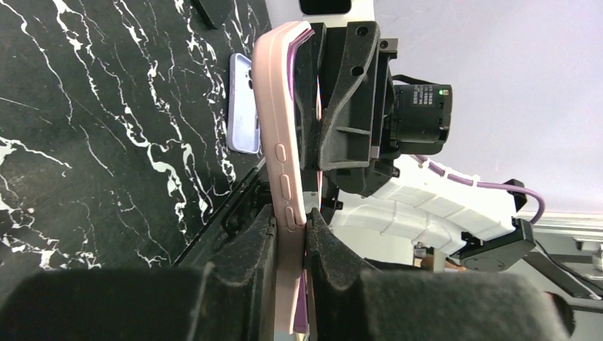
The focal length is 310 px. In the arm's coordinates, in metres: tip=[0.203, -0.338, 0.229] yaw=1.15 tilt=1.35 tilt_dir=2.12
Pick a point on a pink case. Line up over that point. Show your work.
Pink case: pixel (277, 44)
Going straight down, the gripper lands at: (29, 202)
Error right in the picture ≈ -0.049 m, after correcting for the viewing angle (in raw pixels, the point is right of the landing spot)
Error up in the picture ≈ 0.058 m
Picture right, in the arm's axes = (cos(yaw), sin(yaw)) = (cos(1.15), sin(1.15)) = (0.408, 0.913)
Picture up, in the arm's axes = (-sin(yaw), cos(yaw)) = (-0.913, 0.408)
Move = error right · picture right + error up · picture up = -0.049 · (0.408, 0.913) + 0.058 · (-0.913, 0.408) = (-0.073, -0.021) m
Goal = tip + move = (0.203, -0.338) + (-0.073, -0.021) = (0.130, -0.359) m
Length of the move = √((-0.073)² + (-0.021)²) = 0.076 m
Lined up to begin with (within 0.02 m)? 0.076 ≥ 0.02, so no
